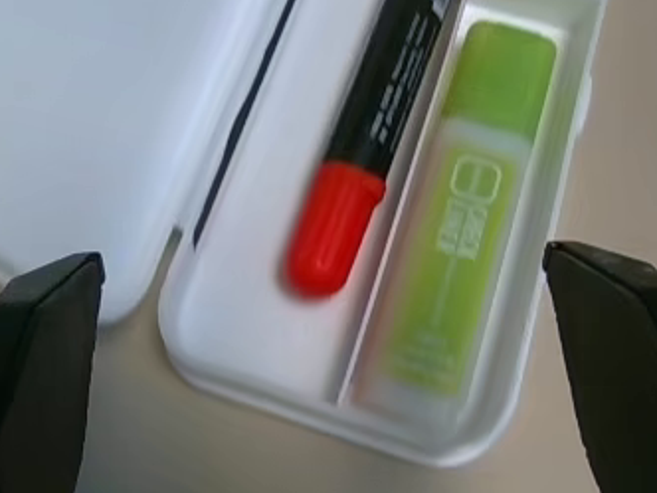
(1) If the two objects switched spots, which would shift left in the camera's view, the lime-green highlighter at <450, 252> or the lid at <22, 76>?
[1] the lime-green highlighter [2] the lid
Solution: [1] the lime-green highlighter
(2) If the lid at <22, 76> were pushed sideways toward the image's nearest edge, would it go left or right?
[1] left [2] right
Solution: [1] left
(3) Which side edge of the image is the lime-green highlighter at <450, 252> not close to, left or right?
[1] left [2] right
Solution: [1] left
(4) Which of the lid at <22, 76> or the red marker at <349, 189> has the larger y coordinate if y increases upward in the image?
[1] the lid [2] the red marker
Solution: [1] the lid
